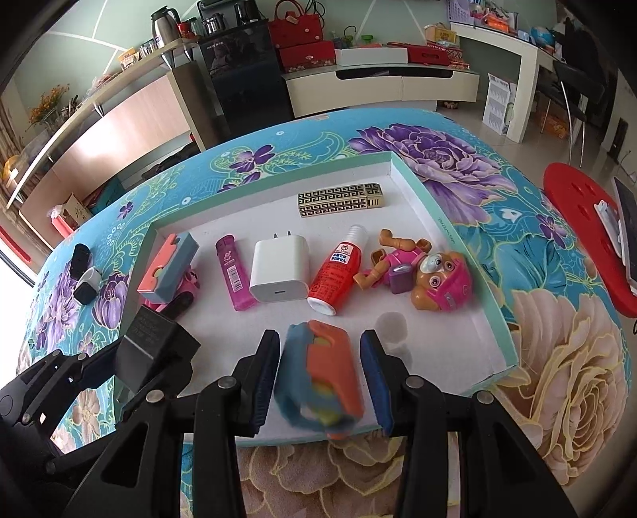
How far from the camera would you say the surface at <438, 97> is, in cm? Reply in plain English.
The depth of the surface at <438, 97> is 111.7cm.

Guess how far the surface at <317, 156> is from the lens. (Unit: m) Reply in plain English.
In camera coordinates, the surface at <317, 156> has a depth of 0.286m.

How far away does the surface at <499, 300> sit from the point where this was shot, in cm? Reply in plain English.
The distance between the lens and the surface at <499, 300> is 14.9cm.

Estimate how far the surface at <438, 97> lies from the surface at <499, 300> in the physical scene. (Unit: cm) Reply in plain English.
Going straight from the surface at <499, 300> to the surface at <438, 97> covers 163.1cm.

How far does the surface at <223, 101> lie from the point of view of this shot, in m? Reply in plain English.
The distance from the camera to the surface at <223, 101> is 0.905m.

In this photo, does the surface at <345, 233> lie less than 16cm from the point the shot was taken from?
no

